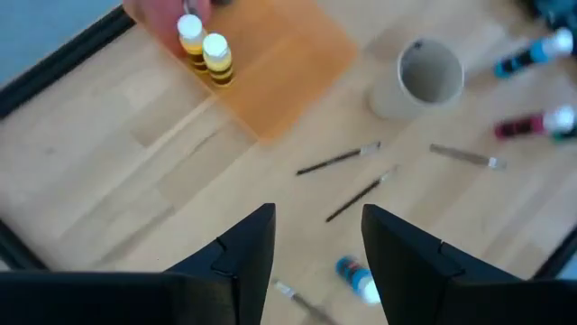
Prompt: How far off is the point at x=156, y=283 from whoever took this picture?
Response: About 3.5 cm

Prompt: Measure the straight-line distance from the point at x=144, y=184 to the point at x=334, y=199.
Response: About 27.1 cm

Prompt: I'm trying to tell which is farther from the camera, the point at x=436, y=32 or the point at x=144, y=184.
Response: The point at x=436, y=32

Prompt: Taking depth into account, what's the distance between the point at x=362, y=31 and the point at x=156, y=283?
Response: About 50.6 cm

Prompt: Please estimate how far the point at x=364, y=134 lies from the point at x=436, y=32.
Response: About 22.2 cm

Prompt: What's the distance to the point at x=487, y=115 from the camera position?
Response: About 49.0 cm

Prompt: how far away is the point at x=364, y=134 from the camera in this shot
Response: About 45.4 cm

